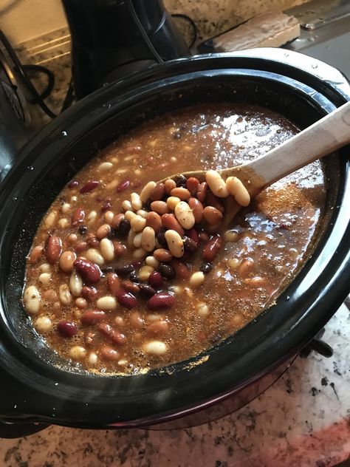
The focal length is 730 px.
> I need the width of the kidney bean seen at column 212, row 248. (in cm) Round it.
1 cm
> How much is the width of the bean seen at column 184, row 215? (in cm) Round it.
1 cm
> How far is the bean seen at column 184, row 215 from where the picture was taken? (in cm) Round it.
45 cm
